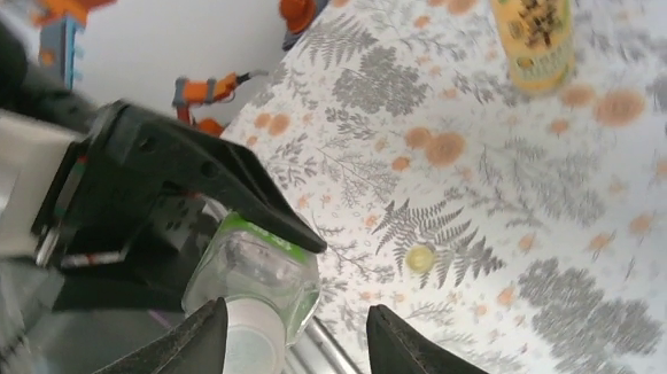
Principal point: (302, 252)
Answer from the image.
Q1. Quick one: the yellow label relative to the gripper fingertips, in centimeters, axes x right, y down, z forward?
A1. (19.9, -23.1, 23.7)

